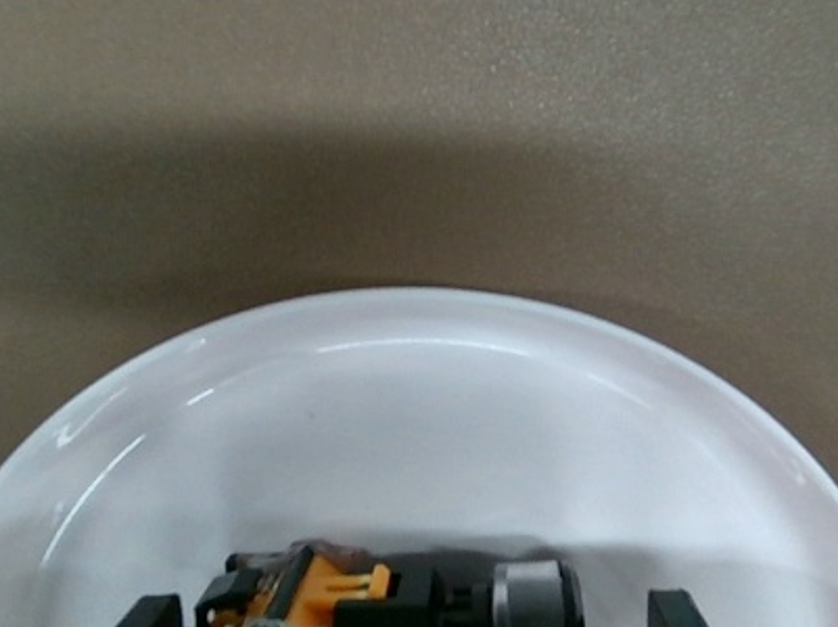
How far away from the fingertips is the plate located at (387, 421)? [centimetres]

The fingertips are 4.4 cm from the plate located at (387, 421).

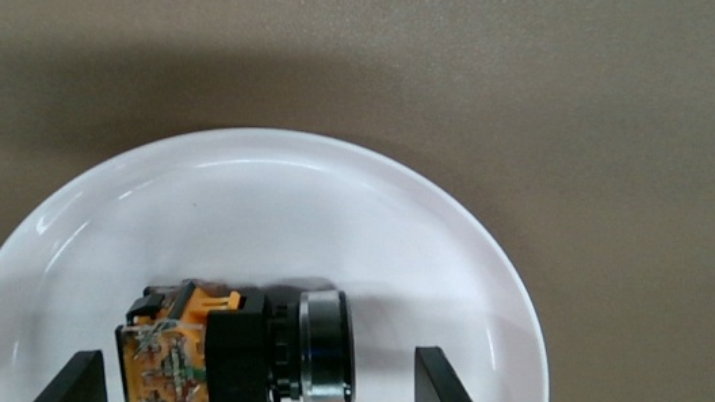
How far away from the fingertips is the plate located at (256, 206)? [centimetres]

The fingertips are 4.8 cm from the plate located at (256, 206).

